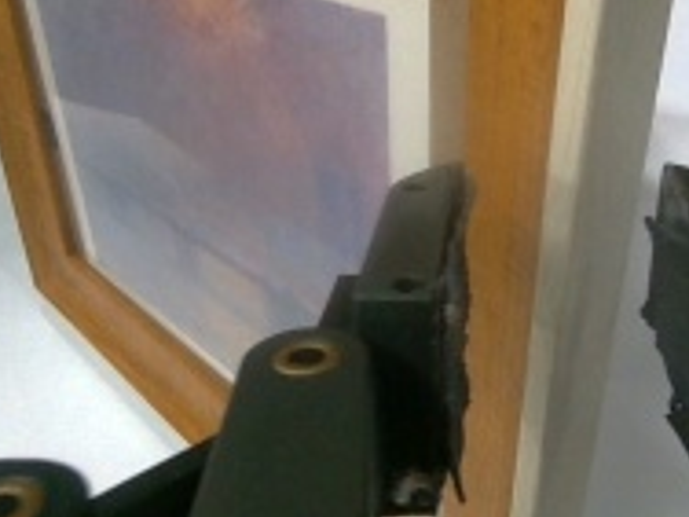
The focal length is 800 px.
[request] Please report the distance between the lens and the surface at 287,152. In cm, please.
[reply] 17.2cm
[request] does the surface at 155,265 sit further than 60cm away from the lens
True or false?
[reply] false
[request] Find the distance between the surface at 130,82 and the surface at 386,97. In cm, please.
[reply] 11.4cm
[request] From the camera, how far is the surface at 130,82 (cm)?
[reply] 22.1cm
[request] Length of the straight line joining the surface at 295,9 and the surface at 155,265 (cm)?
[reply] 13.1cm
